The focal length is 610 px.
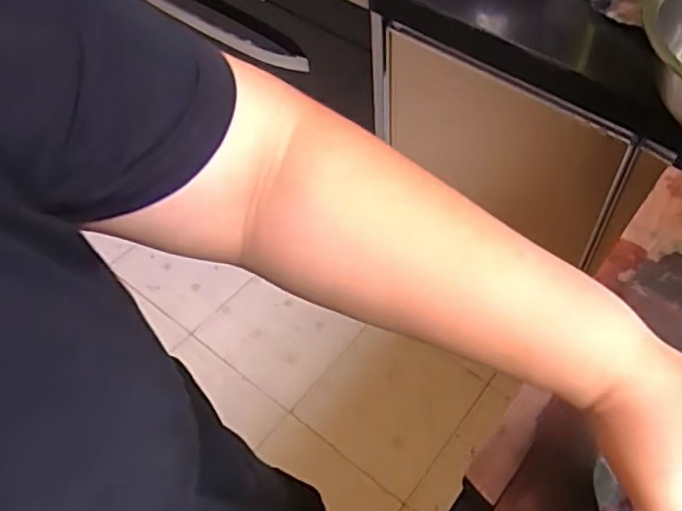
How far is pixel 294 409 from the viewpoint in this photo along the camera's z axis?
1.337 metres

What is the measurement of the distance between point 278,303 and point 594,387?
4.133 ft

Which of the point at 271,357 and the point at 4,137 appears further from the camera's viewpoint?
the point at 271,357

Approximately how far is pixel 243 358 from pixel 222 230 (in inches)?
45.06

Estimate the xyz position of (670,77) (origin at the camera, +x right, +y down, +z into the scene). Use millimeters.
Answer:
(351, -189, 592)

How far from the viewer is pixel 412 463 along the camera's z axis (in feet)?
4.066

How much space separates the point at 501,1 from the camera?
0.812m

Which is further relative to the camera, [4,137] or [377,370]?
[377,370]

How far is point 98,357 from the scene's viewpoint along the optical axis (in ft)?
0.777

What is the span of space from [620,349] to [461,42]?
2.070 feet

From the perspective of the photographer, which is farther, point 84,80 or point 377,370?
point 377,370

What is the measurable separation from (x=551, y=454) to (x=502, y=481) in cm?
4.1

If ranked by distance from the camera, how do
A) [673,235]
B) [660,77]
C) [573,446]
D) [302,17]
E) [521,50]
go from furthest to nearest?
[302,17] > [521,50] > [660,77] > [673,235] > [573,446]

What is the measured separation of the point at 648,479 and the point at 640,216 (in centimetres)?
35.8

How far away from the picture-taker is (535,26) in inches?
33.91

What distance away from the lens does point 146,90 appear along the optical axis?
0.259 metres

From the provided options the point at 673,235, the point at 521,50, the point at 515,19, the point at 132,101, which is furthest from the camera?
the point at 515,19

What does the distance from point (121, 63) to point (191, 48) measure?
3.2 cm

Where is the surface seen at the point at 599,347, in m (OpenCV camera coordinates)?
(0.116, 0.041, 0.261)

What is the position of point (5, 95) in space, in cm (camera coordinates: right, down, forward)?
(-11.2, -5.5, 22.4)

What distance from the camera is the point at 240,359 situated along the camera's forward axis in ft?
4.618

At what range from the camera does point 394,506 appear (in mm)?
1192

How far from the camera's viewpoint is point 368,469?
4.075 feet
